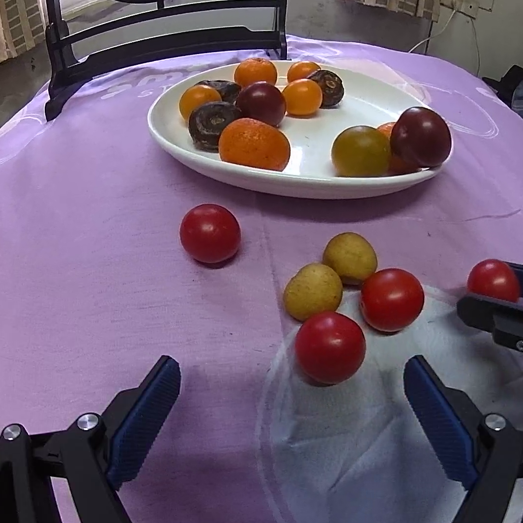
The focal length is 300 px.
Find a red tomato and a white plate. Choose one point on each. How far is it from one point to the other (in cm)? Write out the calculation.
Red tomato: at (392, 295), depth ≈ 13.0 cm
White plate: at (373, 102), depth ≈ 28.0 cm
Gap in the image plane ≈ 20.3 cm
Depth gap = 28.0 − 13.0 = 15.0 cm
Straight-line distance = √(gap in the image plane² + depth gap²) = √(20.3² + 15.0²) = 25.2 cm
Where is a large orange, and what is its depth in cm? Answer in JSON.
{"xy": [247, 142], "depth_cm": 15.8}
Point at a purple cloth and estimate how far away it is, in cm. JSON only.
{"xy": [50, 280], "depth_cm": 14.0}
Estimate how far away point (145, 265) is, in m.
0.153
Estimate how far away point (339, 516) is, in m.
0.093
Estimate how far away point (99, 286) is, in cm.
14.3
